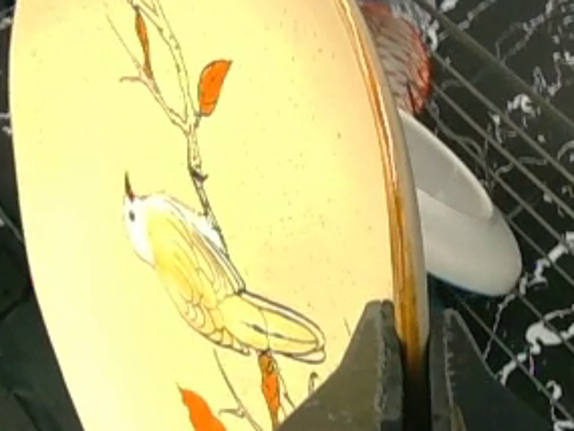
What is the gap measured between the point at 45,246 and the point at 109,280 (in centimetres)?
2.9

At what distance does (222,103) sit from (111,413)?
4.88 inches

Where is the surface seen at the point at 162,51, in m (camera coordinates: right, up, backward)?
(-0.031, 0.042, -0.210)

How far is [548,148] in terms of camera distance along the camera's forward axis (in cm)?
54.9

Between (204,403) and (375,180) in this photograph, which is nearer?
(375,180)

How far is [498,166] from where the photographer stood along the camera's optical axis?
1.819 ft

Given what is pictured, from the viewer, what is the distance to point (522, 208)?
20.92 inches

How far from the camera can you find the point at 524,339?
49.2 cm

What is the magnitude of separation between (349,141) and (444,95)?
0.452m

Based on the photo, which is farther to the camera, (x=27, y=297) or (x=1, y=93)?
(x=1, y=93)

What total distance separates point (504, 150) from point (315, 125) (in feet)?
1.303

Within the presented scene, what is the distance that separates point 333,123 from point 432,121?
444 mm

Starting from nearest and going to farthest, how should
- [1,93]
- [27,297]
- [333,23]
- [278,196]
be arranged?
[333,23]
[278,196]
[27,297]
[1,93]

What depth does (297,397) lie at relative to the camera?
19.5cm

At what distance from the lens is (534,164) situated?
547mm

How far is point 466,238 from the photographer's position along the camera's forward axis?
392 millimetres

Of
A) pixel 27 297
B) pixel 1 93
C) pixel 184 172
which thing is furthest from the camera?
pixel 1 93

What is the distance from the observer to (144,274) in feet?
0.825

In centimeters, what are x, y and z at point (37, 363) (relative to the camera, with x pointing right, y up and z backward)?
(-17.0, -10.3, -58.6)

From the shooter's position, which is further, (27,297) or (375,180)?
(27,297)

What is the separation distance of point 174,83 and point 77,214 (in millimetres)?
74

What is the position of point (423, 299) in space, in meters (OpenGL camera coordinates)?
(0.022, -0.013, -0.122)

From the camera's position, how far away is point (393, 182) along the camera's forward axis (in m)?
0.120
